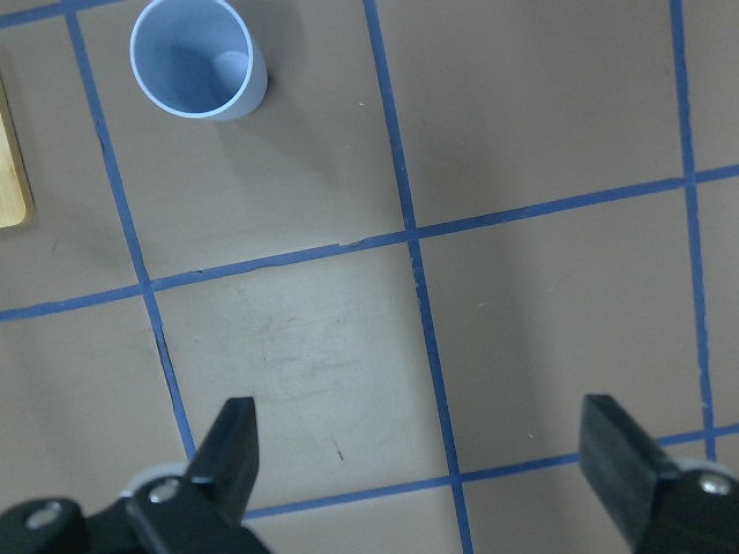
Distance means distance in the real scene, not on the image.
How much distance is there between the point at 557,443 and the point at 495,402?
71 mm

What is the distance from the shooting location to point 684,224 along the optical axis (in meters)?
0.461

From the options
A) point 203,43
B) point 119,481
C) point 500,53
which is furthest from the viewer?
point 119,481

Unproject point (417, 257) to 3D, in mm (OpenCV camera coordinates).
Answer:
(33, -15, 467)

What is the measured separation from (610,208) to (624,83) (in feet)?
0.333

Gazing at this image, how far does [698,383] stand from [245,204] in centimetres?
43.4

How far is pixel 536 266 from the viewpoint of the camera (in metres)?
0.468

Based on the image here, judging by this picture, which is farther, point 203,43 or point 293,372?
point 293,372

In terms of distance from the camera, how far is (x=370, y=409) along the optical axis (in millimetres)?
494

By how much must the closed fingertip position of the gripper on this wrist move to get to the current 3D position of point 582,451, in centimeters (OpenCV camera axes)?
(4.3, 0.8, -1.6)

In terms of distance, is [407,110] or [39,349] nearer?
[407,110]

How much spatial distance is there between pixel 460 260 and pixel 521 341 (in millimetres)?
92

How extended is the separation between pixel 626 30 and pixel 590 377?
0.295m

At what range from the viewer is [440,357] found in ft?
1.588

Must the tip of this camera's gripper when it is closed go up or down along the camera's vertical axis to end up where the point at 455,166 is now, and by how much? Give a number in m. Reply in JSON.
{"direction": "up", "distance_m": 0.130}

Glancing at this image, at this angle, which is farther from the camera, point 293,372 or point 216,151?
point 293,372

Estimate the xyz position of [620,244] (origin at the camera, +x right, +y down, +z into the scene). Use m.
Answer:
(0.208, -0.027, 0.464)

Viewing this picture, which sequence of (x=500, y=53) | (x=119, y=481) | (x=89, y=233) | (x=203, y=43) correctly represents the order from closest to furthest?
1. (x=203, y=43)
2. (x=500, y=53)
3. (x=89, y=233)
4. (x=119, y=481)

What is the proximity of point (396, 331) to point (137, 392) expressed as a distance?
24.2 cm

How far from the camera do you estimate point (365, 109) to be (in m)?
0.444

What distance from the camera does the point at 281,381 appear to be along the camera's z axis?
19.25 inches

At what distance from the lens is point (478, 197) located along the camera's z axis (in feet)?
1.500

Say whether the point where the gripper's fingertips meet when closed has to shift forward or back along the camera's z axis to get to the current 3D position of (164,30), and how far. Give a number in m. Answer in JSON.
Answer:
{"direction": "forward", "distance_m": 0.199}

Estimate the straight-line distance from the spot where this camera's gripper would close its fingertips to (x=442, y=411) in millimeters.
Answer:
349

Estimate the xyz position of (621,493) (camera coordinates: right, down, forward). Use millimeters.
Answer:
(53, 48, 119)

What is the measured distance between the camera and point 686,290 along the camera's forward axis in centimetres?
47.2

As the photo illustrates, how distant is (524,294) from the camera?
47.3 centimetres
